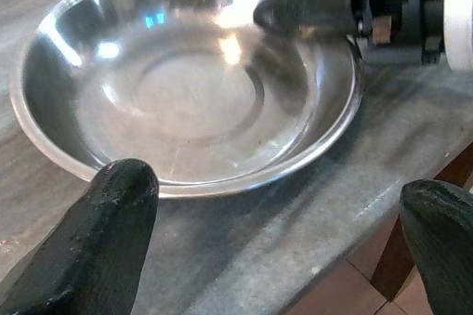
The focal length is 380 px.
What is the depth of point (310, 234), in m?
0.161
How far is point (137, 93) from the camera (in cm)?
21.5
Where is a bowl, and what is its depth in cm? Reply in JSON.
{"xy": [151, 67], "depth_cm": 22.5}
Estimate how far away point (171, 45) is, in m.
0.232
